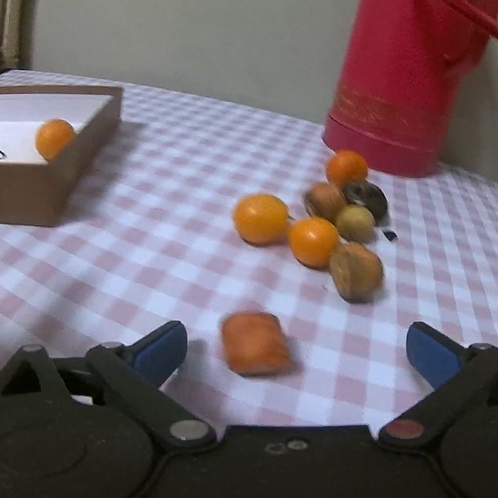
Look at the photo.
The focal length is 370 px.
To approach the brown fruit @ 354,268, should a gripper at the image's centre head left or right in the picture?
right
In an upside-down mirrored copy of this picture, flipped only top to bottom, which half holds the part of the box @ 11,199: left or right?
left
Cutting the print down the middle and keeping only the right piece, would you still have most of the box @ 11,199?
no
